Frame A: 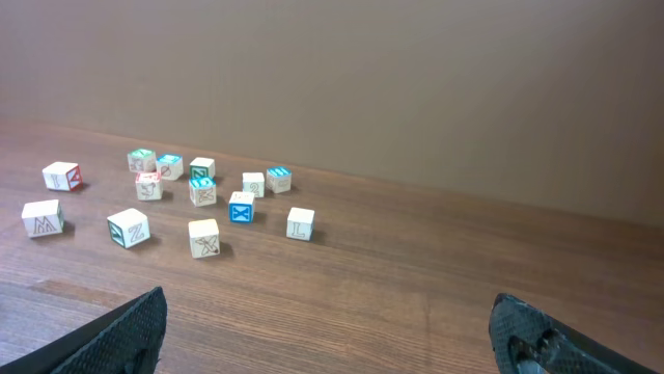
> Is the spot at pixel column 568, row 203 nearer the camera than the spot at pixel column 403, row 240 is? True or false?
False
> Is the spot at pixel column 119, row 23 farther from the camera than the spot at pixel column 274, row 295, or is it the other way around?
The spot at pixel column 119, row 23
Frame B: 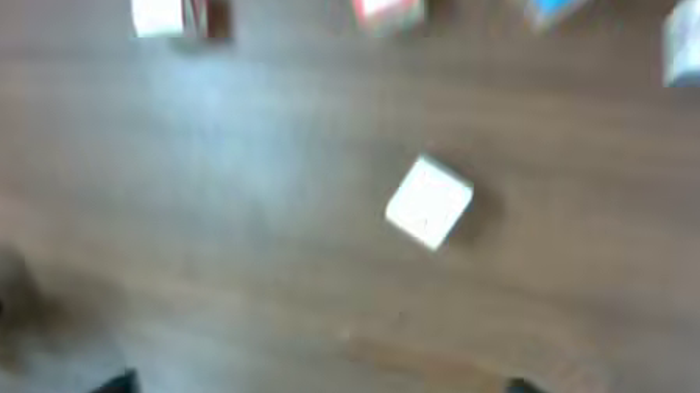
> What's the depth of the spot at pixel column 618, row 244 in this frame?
24.5 centimeters
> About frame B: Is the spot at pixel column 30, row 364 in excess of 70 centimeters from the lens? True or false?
False
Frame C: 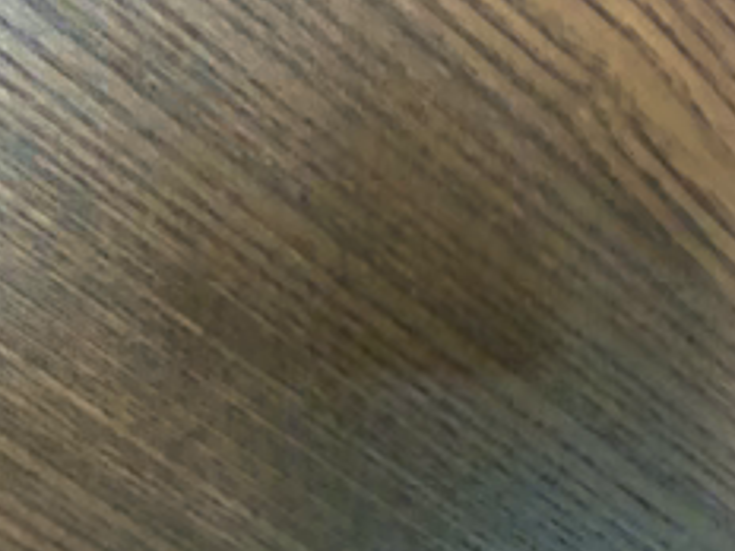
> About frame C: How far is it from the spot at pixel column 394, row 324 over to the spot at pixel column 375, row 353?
0.4 centimeters
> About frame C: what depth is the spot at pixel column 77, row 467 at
11.6 centimeters
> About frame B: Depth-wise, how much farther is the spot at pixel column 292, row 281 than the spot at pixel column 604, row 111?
4.1 centimeters
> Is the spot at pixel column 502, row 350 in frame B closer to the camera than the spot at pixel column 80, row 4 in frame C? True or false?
False
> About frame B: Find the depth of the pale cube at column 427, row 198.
23.4 centimeters
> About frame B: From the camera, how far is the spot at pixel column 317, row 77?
27.9 centimeters
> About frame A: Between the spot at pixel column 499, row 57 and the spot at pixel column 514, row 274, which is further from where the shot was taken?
The spot at pixel column 499, row 57
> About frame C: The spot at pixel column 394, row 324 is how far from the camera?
11.9 centimeters
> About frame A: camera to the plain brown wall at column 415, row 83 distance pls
55.5 centimeters
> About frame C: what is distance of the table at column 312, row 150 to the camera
11.3 centimeters
